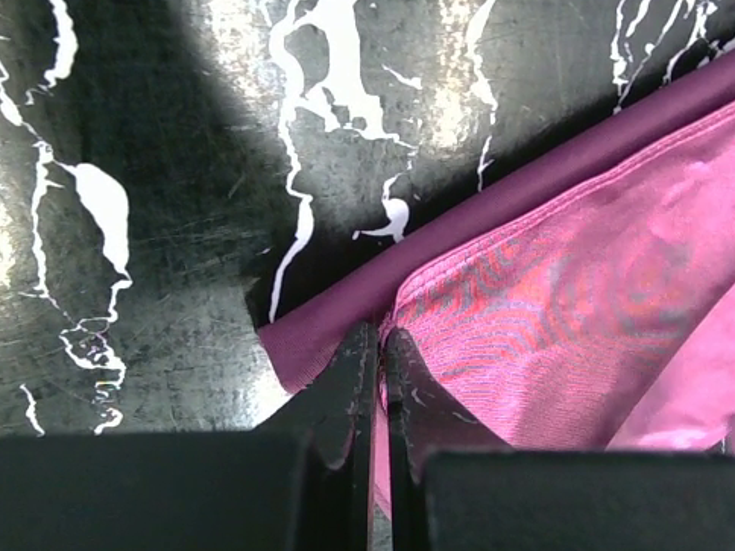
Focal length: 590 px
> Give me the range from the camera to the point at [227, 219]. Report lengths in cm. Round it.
Around 14 cm.
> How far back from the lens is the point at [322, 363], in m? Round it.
Around 0.15 m.
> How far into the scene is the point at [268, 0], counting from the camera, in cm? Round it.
Around 12 cm.
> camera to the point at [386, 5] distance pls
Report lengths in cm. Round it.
Around 13 cm.
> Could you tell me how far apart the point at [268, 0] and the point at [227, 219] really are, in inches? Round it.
Around 2 in.
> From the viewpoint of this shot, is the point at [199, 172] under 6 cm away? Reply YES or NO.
NO.
